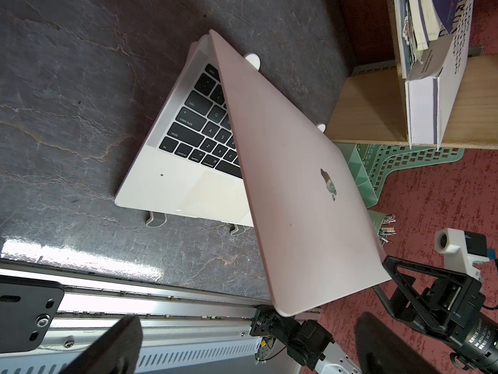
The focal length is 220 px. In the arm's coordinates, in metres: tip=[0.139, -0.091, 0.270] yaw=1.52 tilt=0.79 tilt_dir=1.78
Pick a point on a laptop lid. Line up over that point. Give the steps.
Laptop lid: pixel (319, 242)
Spot straight below the gripper: (99, 196)
Error right in the image ≈ 0.103 m
Error up in the image ≈ -0.009 m
Image right, in the arm's axes = (cos(yaw), sin(yaw)) = (cos(1.52), sin(1.52)) = (0.051, 0.999)
Image up, in the arm's axes = (-sin(yaw), cos(yaw)) = (-0.999, 0.051)
Move = error right * image right + error up * image up = 0.103 * (0.051, 0.999) + (-0.009) * (-0.999, 0.051) = (0.014, 0.102) m
New position = tip + move = (0.139, -0.091) + (0.014, 0.102) = (0.153, 0.011) m
Distance to move = sqrt(0.014^2 + 0.102^2) = 0.103 m
Lined up before moving (within 0.02 m)? 0.103 >= 0.02, so no
